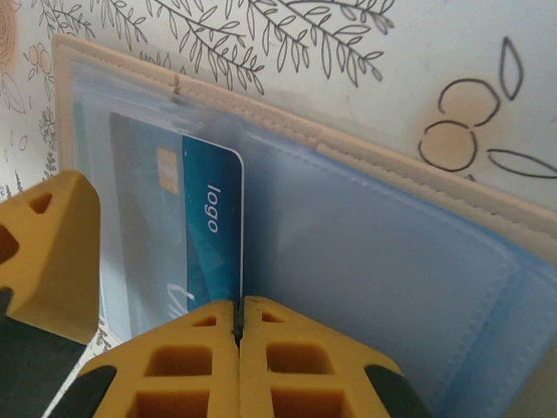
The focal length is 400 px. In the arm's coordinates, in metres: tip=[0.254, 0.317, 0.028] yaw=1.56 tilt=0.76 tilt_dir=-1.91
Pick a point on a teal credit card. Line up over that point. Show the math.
Teal credit card: pixel (213, 227)
Going straight down, the gripper lands at: (263, 304)
Gap right in the image ≈ -0.012 m
Gap up in the image ≈ 0.020 m
Image right, in the arm's axes = (cos(yaw), sin(yaw)) = (cos(1.56), sin(1.56)) = (0.011, 1.000)
Image up, in the arm's axes = (-sin(yaw), cos(yaw)) = (-1.000, 0.011)
Move = gap right × image right + gap up × image up = -0.012 × (0.011, 1.000) + 0.020 × (-1.000, 0.011) = (-0.020, -0.012) m
New position = tip + move = (0.254, 0.317) + (-0.020, -0.012) = (0.234, 0.305) m
Distance to move = √((-0.020)² + (-0.012)²) = 0.023 m
Lined up before moving (within 0.02 m)? 0.023 ≥ 0.02, so no
